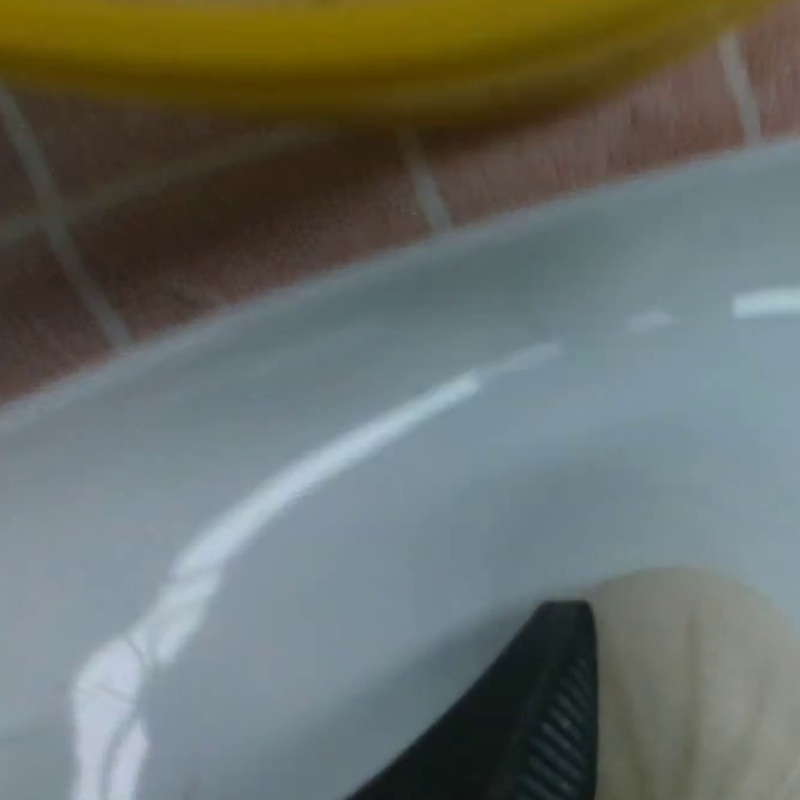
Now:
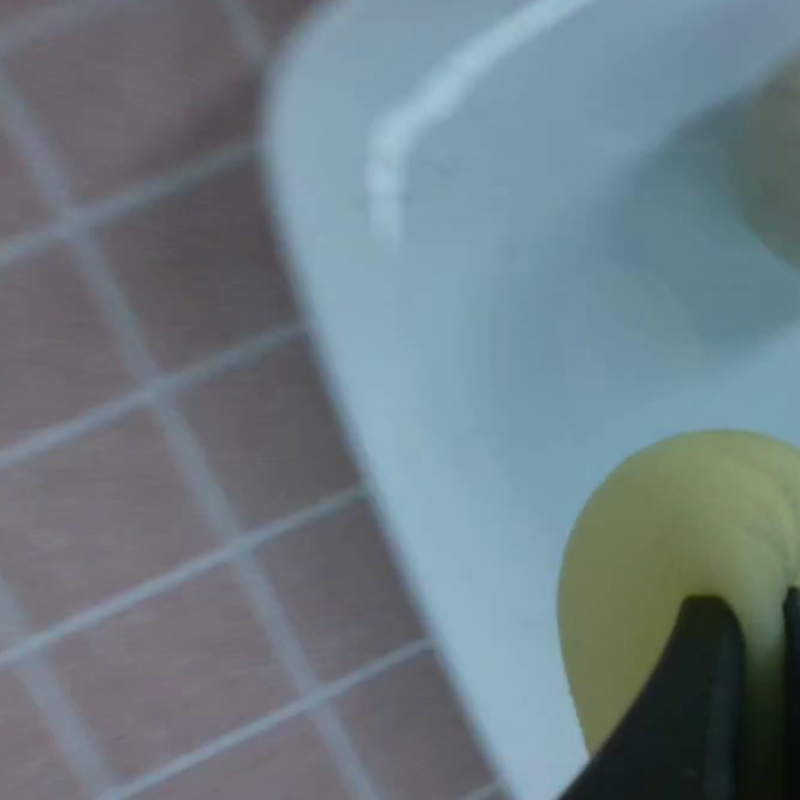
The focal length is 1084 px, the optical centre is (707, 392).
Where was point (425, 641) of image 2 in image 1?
out of view
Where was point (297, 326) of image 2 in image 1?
out of view
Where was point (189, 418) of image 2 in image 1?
out of view
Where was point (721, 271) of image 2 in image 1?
hidden
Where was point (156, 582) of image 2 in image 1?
out of view
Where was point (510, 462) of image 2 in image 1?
out of view
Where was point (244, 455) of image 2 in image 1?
out of view
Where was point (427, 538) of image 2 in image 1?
out of view
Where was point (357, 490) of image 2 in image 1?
out of view
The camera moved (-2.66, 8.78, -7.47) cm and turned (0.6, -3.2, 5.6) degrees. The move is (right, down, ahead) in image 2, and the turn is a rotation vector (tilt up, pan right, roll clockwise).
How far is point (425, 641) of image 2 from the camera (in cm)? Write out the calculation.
In image 1: out of view, so can't triangulate
Estimated depth ≈ 26.2 cm
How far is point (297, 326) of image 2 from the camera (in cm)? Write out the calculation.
In image 1: out of view, so can't triangulate
Estimated depth ≈ 24.8 cm
